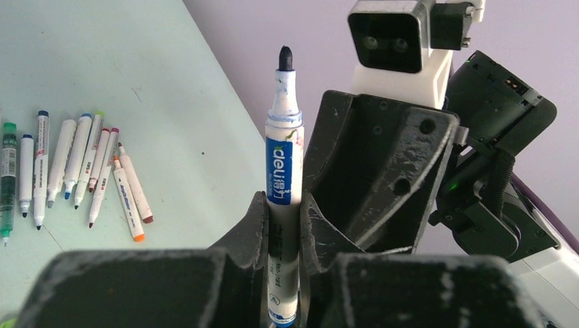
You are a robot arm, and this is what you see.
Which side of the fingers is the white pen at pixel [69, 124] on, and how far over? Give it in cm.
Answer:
Left by 25.2 cm.
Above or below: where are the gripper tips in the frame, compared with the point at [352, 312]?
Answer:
Above.
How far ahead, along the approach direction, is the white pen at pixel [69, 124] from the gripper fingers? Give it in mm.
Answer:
Roughly 167 mm.
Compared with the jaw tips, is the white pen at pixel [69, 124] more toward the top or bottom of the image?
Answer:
Top.
